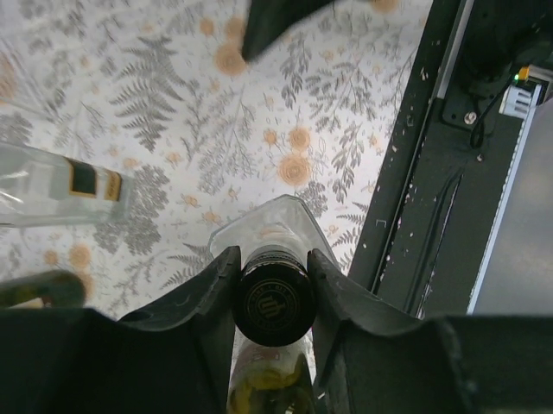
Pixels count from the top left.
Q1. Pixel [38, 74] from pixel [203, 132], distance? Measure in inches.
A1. 9.5 in

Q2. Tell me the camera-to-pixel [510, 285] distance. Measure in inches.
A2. 17.3 in

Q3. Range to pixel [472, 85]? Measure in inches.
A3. 17.0 in

